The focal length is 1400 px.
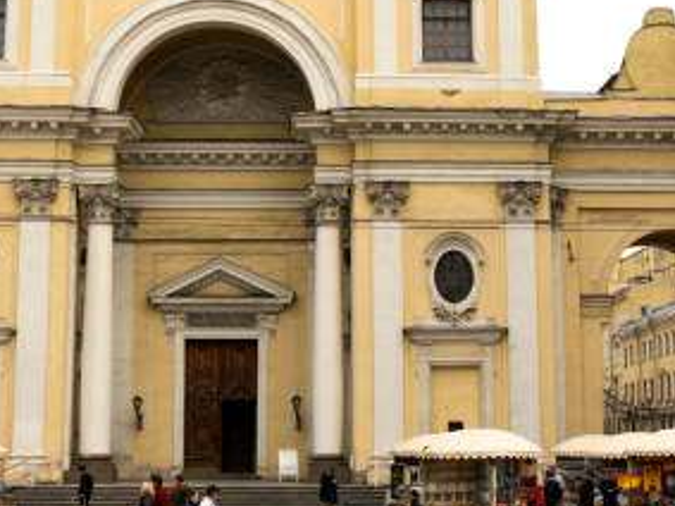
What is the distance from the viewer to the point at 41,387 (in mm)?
36401

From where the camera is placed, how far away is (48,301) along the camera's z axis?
36.9 metres

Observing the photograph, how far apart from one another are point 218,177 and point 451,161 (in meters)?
7.70

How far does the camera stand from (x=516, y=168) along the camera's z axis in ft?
124

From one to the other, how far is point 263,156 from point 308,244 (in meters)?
2.95

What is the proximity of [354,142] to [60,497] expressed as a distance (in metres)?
11.9

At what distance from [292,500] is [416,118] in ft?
34.1

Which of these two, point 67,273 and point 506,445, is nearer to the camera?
point 506,445

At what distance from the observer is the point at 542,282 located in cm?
3756

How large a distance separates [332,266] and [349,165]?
9.06 feet

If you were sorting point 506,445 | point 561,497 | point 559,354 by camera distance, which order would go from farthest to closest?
point 559,354 → point 561,497 → point 506,445

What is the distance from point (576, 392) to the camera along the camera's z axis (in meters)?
39.0

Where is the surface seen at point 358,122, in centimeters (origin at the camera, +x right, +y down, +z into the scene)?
(57, -346, 3716)

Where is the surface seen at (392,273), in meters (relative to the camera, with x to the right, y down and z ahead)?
(1.45, 0.53, 37.15)

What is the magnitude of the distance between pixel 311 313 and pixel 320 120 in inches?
245

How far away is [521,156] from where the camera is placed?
37.8 m

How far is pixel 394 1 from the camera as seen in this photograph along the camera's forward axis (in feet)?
125

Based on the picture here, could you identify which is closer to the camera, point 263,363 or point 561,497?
point 561,497

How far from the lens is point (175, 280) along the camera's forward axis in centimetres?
4103

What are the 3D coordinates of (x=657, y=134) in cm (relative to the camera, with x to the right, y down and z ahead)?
(908, -336, 3974)

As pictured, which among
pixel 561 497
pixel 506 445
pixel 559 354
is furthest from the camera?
pixel 559 354

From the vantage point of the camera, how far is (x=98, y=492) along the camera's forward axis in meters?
35.4

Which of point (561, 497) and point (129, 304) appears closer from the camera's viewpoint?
point (561, 497)
